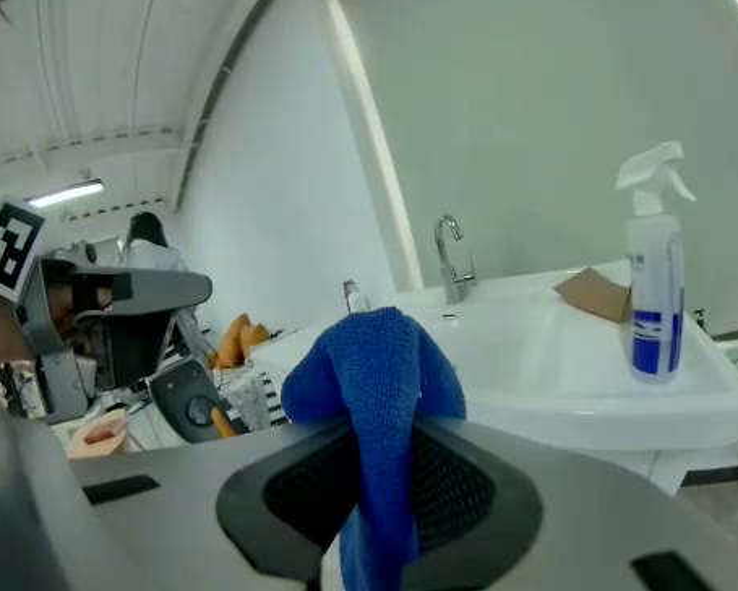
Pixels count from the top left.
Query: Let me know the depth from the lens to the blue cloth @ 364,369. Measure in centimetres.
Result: approximately 9.0 centimetres
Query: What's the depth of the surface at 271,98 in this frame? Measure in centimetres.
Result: approximately 112.5 centimetres
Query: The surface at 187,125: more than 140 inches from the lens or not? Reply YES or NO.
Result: NO
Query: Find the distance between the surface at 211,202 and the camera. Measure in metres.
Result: approximately 2.146 metres
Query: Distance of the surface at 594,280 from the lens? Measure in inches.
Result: approximately 16.5 inches
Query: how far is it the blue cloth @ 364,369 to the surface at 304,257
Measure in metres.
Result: approximately 1.272 metres
